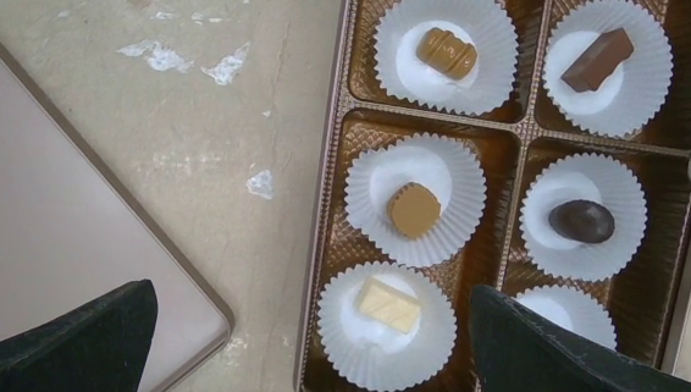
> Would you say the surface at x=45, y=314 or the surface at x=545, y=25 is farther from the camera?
The surface at x=45, y=314 is the farther one.
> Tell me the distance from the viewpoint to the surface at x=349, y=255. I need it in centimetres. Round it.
30 centimetres or so.
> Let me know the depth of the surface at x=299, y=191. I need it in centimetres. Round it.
Estimated at 32 centimetres.
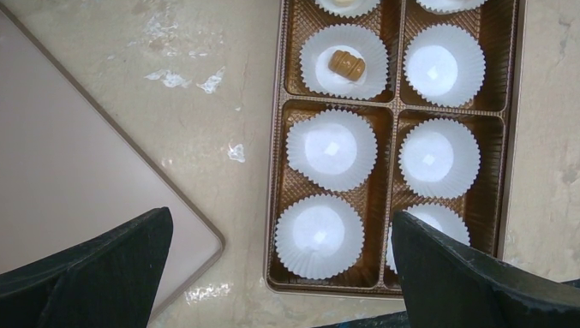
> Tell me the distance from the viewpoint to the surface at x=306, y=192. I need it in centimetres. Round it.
33 centimetres or so.
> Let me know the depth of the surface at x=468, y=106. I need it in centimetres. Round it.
Estimated at 33 centimetres.
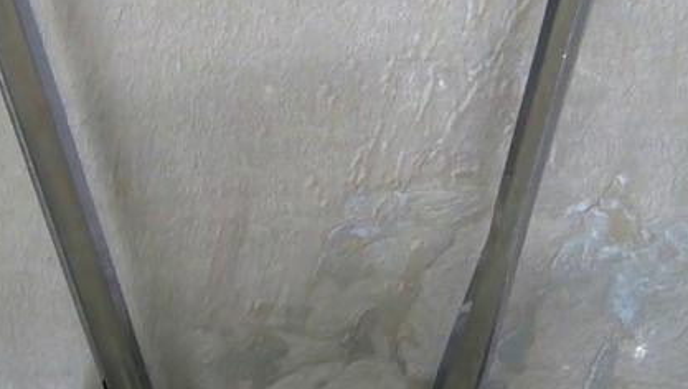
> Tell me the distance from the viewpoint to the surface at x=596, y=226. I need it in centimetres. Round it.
15 centimetres or so.
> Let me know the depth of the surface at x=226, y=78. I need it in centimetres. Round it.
Estimated at 15 centimetres.
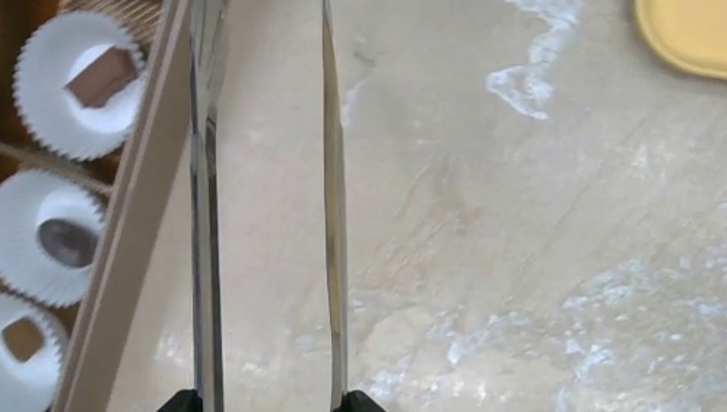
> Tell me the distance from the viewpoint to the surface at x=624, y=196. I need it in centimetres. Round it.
31 centimetres or so.
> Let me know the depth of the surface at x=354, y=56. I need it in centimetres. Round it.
Estimated at 32 centimetres.
